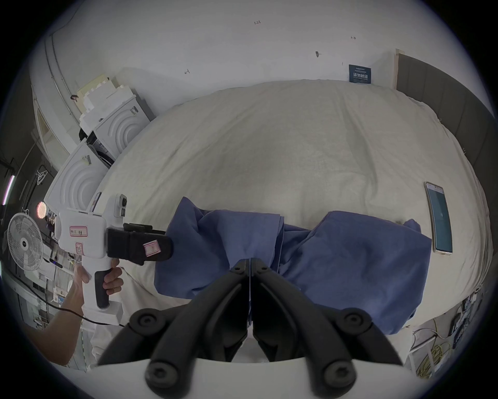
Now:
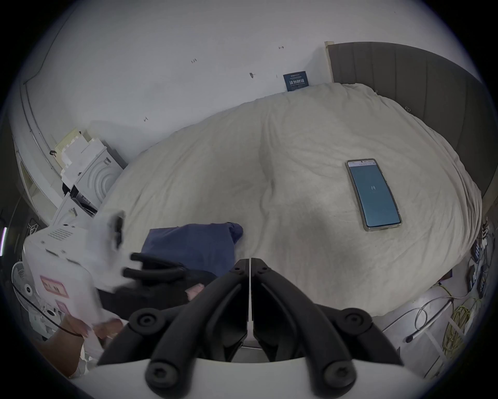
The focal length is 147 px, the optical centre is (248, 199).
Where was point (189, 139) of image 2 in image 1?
[244, 100]
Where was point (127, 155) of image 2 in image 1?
[157, 107]
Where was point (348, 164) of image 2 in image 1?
[426, 184]
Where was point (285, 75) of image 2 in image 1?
[350, 66]
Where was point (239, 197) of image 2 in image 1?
[336, 184]
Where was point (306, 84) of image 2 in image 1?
[369, 81]
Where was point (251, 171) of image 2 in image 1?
[345, 157]
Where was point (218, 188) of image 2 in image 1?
[306, 165]
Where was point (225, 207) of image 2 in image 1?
[321, 192]
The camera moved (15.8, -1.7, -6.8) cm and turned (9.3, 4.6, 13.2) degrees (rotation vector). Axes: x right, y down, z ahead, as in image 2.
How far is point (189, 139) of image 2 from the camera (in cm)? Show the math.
In image 1: (244, 100)
Lens distortion: too large to triangulate
Depth by eye ≈ 71.4 cm
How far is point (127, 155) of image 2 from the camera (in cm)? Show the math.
In image 1: (157, 107)
Lens distortion: too large to triangulate
Depth by eye ≈ 124.5 cm
